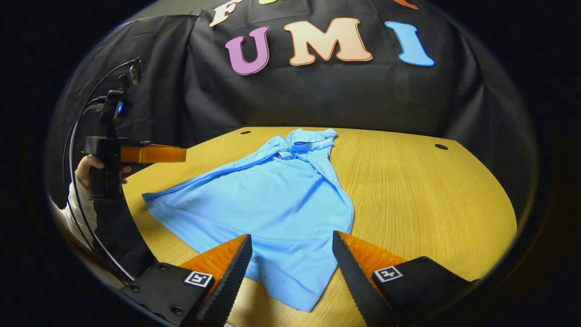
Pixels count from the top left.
<question>Given point (313, 274) and point (267, 154), return the one closer to the camera. Return JSON.</question>
<answer>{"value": "point (313, 274)"}</answer>
<question>Estimate, in the real 3D scene, the distance from point (228, 216) to point (267, 154). Answer in centimetres. Return JSON.</question>
<answer>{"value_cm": 21.5}</answer>
<question>How far away from the viewer does point (245, 91) sit, in centimetres? Return JSON.</question>
<answer>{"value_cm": 74.5}</answer>
